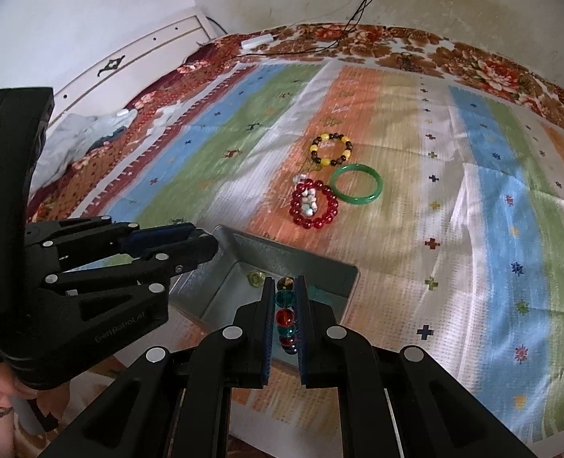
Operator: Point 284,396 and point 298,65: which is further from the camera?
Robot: Point 298,65.
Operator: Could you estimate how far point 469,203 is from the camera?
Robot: 275 mm.
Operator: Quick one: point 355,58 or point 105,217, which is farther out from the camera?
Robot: Point 355,58.
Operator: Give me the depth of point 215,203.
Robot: 346 mm.
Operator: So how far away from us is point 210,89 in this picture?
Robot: 652 mm.
